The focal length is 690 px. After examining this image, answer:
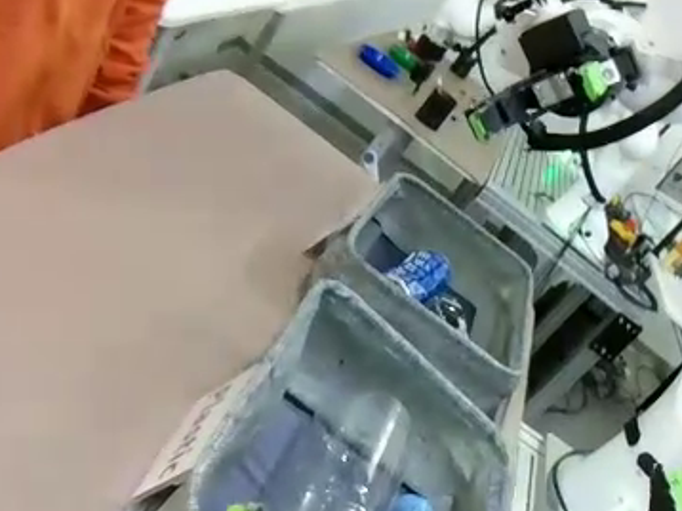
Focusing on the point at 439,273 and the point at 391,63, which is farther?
the point at 391,63

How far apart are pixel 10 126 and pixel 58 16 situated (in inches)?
4.78

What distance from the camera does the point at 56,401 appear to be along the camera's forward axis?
0.442 metres

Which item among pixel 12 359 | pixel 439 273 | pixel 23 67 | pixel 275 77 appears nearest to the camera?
pixel 12 359

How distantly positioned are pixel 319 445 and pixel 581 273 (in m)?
1.473

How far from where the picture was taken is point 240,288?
650 millimetres

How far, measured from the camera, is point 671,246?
2.139 meters

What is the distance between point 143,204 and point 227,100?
0.323 metres

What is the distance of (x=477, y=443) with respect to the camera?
56.3 centimetres

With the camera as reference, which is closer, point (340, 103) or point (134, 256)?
point (134, 256)

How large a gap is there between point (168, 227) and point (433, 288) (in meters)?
0.304

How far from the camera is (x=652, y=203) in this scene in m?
2.359

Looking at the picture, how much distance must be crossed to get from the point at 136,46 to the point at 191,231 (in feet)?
0.865

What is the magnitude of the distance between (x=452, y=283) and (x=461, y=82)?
1.868 meters

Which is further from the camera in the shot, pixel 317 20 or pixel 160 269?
pixel 317 20

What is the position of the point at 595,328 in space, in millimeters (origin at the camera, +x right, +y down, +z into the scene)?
(767, 216, 1981)

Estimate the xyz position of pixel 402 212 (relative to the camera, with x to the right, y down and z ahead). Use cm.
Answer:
(7.9, -5.6, 89.4)

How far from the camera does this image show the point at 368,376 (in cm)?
56.5

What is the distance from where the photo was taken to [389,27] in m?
3.459

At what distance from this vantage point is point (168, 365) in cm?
52.6

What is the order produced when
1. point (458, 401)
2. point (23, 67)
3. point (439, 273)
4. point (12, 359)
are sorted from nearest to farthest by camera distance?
point (12, 359), point (458, 401), point (23, 67), point (439, 273)

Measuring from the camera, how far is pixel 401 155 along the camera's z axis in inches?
87.58

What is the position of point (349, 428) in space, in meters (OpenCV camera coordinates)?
(0.006, 0.142, 0.560)
